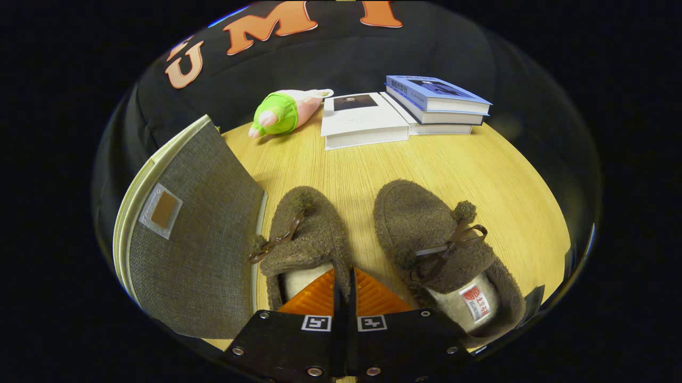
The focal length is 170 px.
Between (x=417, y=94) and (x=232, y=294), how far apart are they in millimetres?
433

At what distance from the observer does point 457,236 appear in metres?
0.107

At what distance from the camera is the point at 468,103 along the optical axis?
0.221 m

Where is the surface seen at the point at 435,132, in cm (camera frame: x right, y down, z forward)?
(18.2, -15.6, 30.0)

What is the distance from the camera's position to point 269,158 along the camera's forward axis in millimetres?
350

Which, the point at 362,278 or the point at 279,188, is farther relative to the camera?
the point at 279,188

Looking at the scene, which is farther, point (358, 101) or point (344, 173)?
point (358, 101)

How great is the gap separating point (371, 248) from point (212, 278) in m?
0.173

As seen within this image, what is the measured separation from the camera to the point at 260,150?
382 mm

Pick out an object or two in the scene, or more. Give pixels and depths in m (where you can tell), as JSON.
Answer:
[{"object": "plush toy", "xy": [279, 113], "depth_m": 0.298}, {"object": "wooden table", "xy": [453, 165], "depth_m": 0.244}, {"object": "storage box", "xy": [196, 239]}]

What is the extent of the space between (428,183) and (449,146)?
4.93 inches

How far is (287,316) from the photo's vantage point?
62 millimetres

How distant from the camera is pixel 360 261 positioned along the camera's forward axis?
180 millimetres

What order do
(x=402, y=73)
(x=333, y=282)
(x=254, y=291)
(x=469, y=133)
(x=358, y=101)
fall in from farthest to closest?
1. (x=402, y=73)
2. (x=358, y=101)
3. (x=469, y=133)
4. (x=254, y=291)
5. (x=333, y=282)

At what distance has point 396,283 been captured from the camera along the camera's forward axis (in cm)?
15.6

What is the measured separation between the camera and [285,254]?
12.3 centimetres

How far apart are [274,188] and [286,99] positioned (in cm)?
22.2

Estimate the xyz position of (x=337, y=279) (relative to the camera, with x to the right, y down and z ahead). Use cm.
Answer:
(-0.6, 6.9, 11.7)
